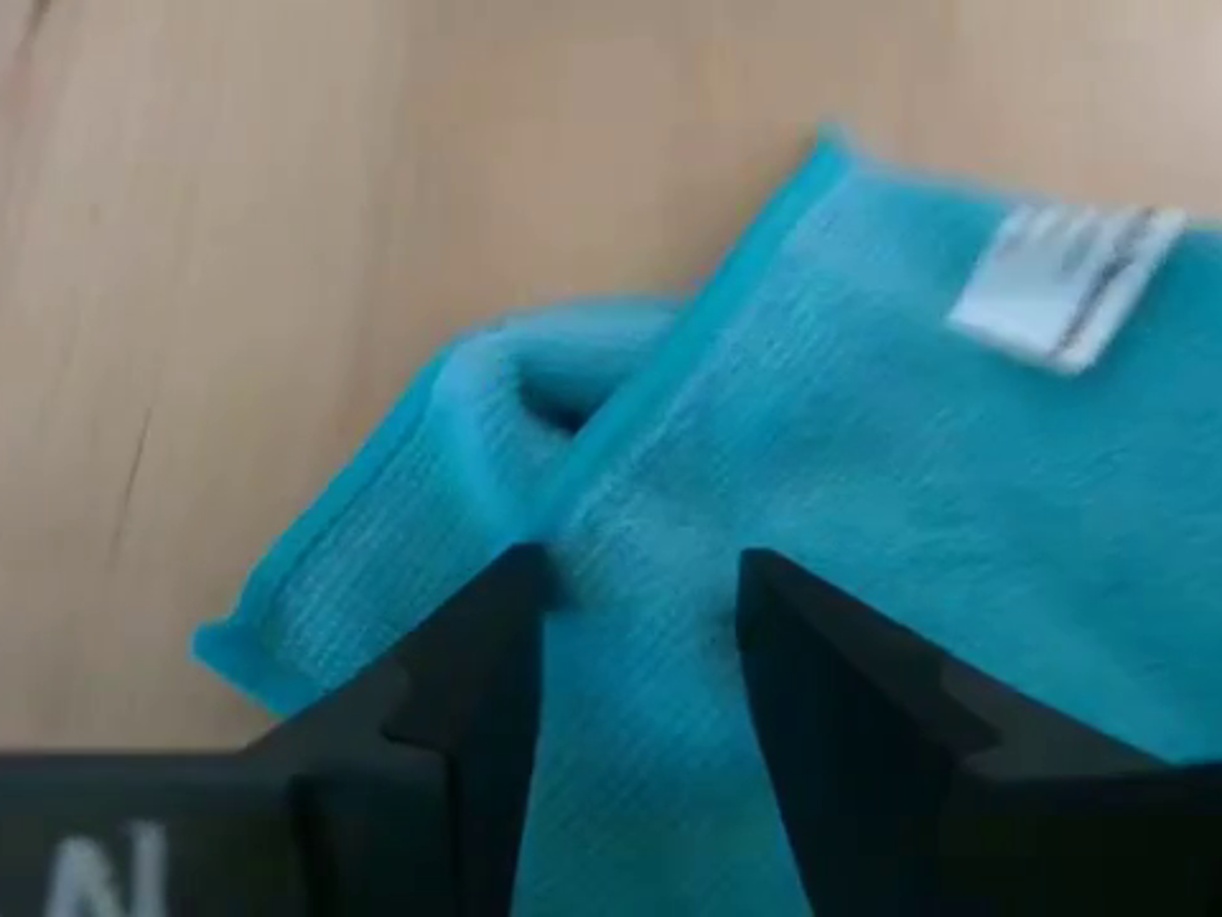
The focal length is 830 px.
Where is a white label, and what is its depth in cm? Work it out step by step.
Position in the image: (1062, 276)
Edge pixels: (999, 225), (1131, 311)
Size in pixels = sqrt((1131 - 999)**2 + (311 - 225)**2) = 158 px
Physical size ~ 2.4 cm
Depth = focal length * physical size / size in pixels = 830 * 2.4 / 158 = 12.6 cm
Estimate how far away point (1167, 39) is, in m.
0.19
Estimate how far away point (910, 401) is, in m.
0.13
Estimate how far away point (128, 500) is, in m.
0.11
